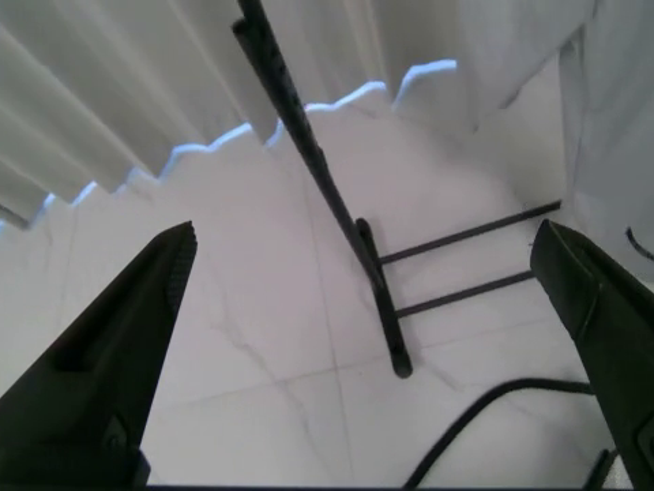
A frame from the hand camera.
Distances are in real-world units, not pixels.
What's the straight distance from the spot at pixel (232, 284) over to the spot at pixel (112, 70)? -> About 25.7 inches.
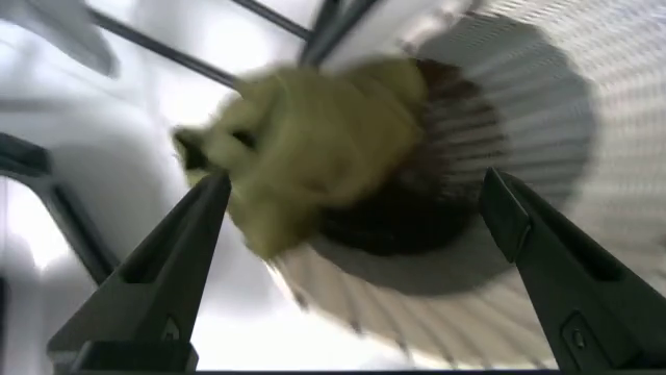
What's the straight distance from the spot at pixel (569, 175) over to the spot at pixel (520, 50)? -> About 7.5 inches.
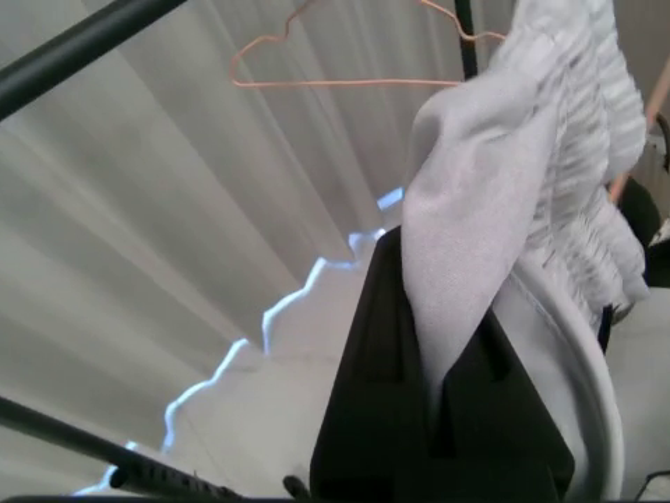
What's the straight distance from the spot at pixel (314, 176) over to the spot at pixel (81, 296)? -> About 26.3 inches.
